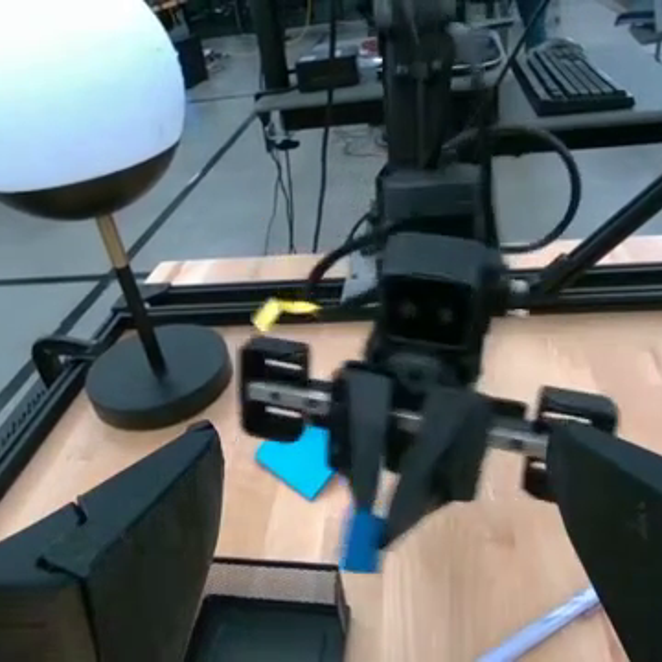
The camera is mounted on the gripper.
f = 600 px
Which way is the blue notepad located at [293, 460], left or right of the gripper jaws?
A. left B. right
A
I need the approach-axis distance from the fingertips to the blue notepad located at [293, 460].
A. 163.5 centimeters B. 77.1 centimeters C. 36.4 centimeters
C
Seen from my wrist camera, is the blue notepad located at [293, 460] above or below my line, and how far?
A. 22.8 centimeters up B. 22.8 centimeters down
B
